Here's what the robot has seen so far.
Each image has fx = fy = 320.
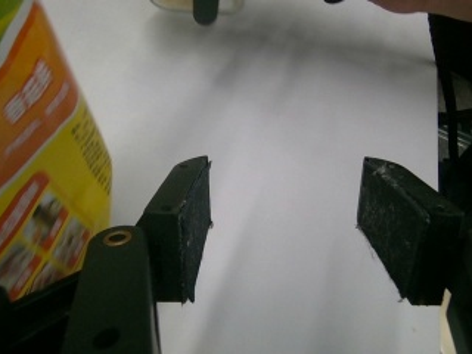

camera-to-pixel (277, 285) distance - 18 cm
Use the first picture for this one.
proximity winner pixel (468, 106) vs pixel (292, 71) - pixel (292, 71)
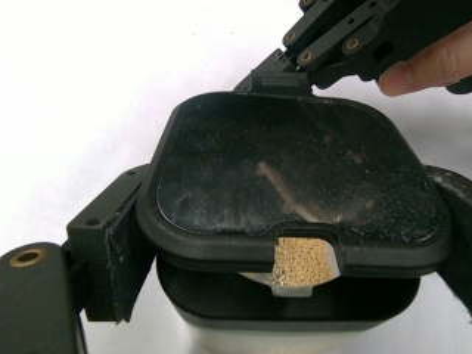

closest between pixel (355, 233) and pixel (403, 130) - pixel (355, 233)
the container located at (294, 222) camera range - 7 cm
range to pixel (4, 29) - 28 cm
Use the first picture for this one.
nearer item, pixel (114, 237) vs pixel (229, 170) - pixel (114, 237)
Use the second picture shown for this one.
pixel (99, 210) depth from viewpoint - 7 cm
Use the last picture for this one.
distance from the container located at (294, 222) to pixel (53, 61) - 26 cm
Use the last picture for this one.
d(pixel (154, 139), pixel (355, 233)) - 17 cm
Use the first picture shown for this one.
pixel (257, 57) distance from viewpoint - 28 cm
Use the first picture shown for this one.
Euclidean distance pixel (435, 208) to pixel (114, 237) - 7 cm
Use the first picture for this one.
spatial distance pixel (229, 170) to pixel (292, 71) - 12 cm
